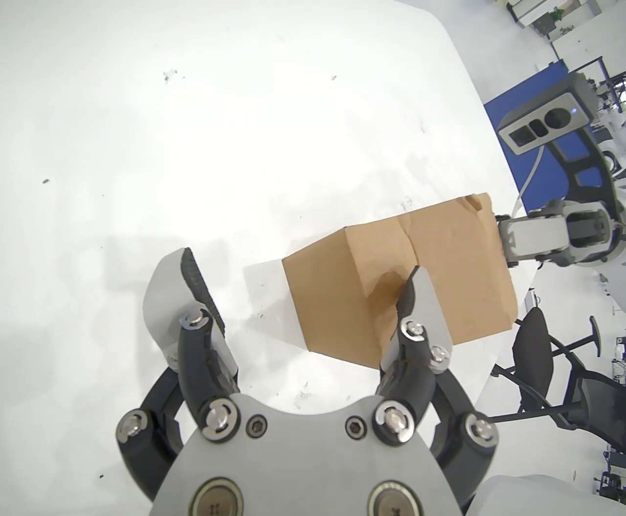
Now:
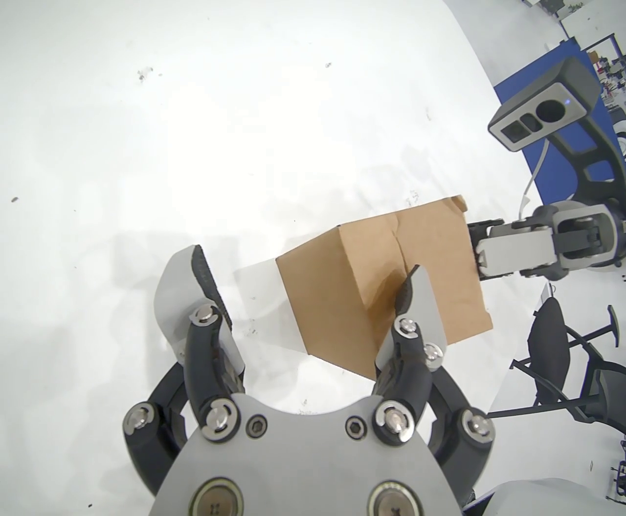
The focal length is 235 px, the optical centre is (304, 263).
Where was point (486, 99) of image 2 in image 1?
[479, 115]
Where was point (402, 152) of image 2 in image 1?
[400, 161]
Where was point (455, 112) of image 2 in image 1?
[449, 125]
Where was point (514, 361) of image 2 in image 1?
[499, 368]
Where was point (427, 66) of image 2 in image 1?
[425, 81]
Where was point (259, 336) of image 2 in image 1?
[264, 328]
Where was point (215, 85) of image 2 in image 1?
[229, 87]
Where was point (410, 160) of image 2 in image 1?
[407, 168]
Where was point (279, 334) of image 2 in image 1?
[282, 328]
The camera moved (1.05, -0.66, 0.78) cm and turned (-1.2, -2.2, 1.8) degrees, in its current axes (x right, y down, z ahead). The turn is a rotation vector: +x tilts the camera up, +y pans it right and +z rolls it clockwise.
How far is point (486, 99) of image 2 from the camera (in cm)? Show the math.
Match in image 1: (479, 115)
Lens distortion: too large to triangulate
Depth by eye: about 40.9 cm
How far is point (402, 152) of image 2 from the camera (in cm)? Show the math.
Match in image 1: (400, 161)
Lens distortion: small
Corrected for the turn = (400, 161) rotated by (1.2, 2.2, -1.8) degrees = (408, 150)
Disparity in x = 408 - 402 = 6 px, too small to triangulate
Depth by eye: about 26.5 cm
